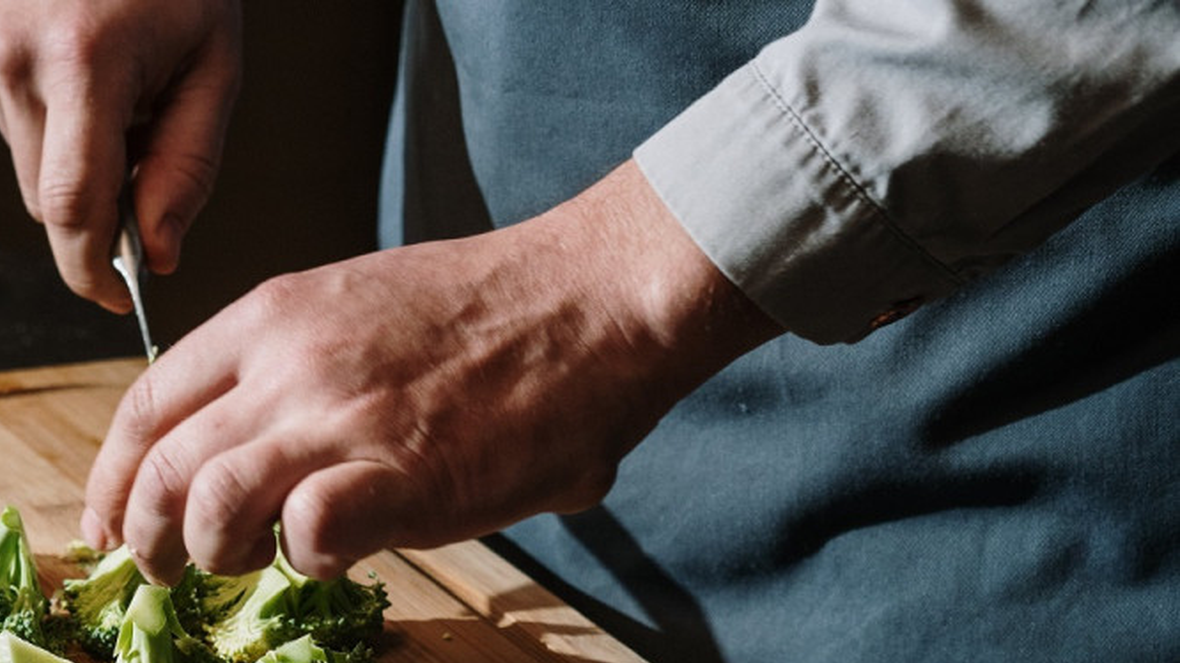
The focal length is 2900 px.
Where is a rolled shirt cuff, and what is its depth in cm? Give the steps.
Pixel: (785, 217)
Edge pixels: (675, 117), (899, 316)
Size in pixels = √((899 - 675)² + (316 - 117)²) = 300 px
Real size ≈ 7.1 cm
Distance = focal length × real size / size in pixels = 2900 × 7.1 / 300 = 68.6 cm
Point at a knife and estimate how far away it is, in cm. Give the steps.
Pixel: (131, 263)
Edge pixels: (123, 183), (147, 360)
Size in pixels = √((147 - 123)² + (360 - 183)²) = 179 px
Real size ≈ 5.5 cm
Distance = focal length × real size / size in pixels = 2900 × 5.5 / 179 = 89.1 cm
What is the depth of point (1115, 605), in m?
0.845
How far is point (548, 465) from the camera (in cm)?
71.3
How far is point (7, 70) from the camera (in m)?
0.895
